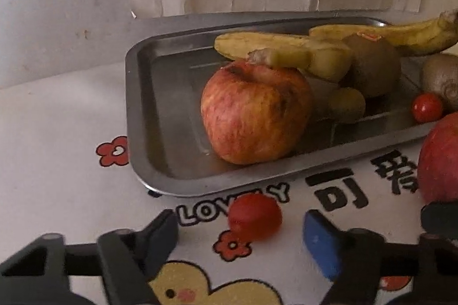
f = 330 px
**Question:** Regardless of apparent size in the photo, which is smaller, the red apple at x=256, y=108 or the cherry tomato at x=253, y=215?
**Answer:** the cherry tomato

**Question:** Is the cherry tomato at x=253, y=215 on the right-hand or left-hand side of the metal tray at x=169, y=69 in this picture?
**Answer:** right

**Question:** The red apple is the destination. Which way should the metal tray at x=169, y=69 be pushed: left or right?
**Answer:** right

**Question:** The metal tray at x=169, y=69 is where the red apple needs to go. Does it have to move closer to the camera or farther from the camera?
**Answer:** farther

**Question:** Is the cherry tomato at x=253, y=215 at a smaller or larger distance from the camera than the metal tray at x=169, y=69? Say closer or farther.
**Answer:** closer

**Question:** For the cherry tomato at x=253, y=215 to reach the metal tray at x=169, y=69, which vertical direction in the image does it need to move?
**Answer:** up

